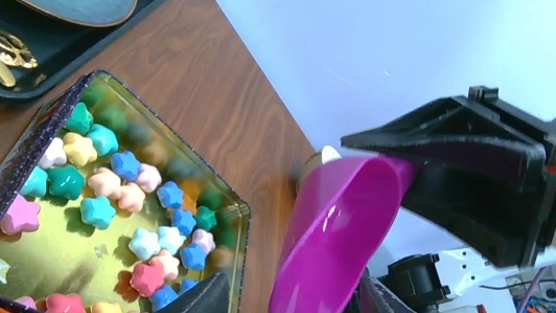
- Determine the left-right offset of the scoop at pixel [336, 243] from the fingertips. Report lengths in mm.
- 19 millimetres to the right.
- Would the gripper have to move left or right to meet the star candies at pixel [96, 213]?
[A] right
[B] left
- [B] left
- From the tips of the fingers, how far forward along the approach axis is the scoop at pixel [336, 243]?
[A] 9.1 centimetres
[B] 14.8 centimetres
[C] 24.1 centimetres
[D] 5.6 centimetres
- [D] 5.6 centimetres
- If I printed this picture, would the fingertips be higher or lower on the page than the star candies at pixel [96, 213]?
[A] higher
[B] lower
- [B] lower
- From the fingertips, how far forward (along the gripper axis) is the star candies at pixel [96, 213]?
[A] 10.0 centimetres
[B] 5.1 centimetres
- [A] 10.0 centimetres
